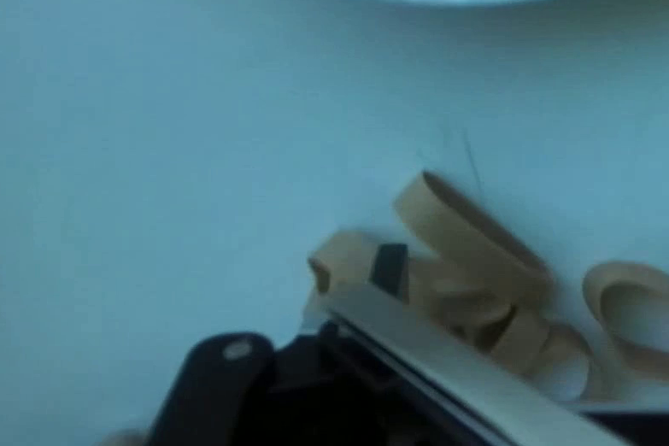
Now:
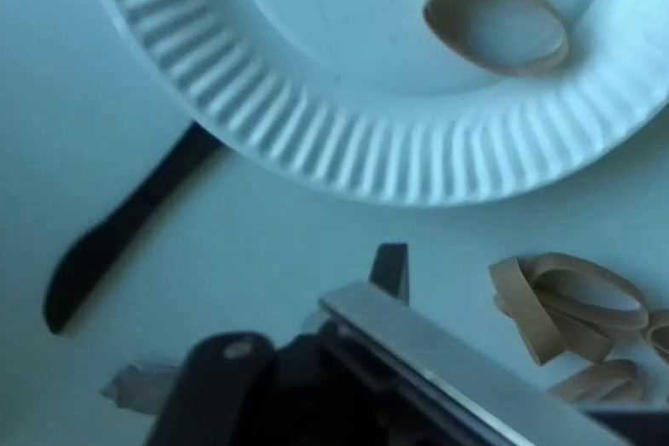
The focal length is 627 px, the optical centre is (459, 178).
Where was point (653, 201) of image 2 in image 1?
[667, 90]
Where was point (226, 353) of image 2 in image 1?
on the gripper
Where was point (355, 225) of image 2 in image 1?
[184, 1]
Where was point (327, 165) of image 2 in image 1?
out of view
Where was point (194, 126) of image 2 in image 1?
out of view
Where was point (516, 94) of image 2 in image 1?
out of view
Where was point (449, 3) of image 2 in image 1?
out of view
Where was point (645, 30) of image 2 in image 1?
out of view
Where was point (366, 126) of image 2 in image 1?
out of view
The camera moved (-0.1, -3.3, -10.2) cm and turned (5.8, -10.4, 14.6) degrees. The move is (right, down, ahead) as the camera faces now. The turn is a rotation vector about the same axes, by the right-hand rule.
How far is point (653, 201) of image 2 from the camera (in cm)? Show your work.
Match in image 1: (667, 90)
Lens distortion: small
Corrected for the turn = (667, 90) rotated by (-5.8, 10.4, -14.6) degrees = (774, 82)
Parallax in x = 774 - 653 = 121 px
Pixels from centre = 774 - 459 = 315 px
Depth = (focal length · move right - pixels from centre · move ahead) / parallax = (627 · (-0.1) - 315 · (-10.2)) / 121 = (-62.7 - (-3213)) / 121 = 3150.3 / 121 = 26.0 cm
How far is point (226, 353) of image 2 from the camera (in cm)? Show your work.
Match in image 1: it moves with the camera, so can't triangulate
Depth ≈ 9.9 cm
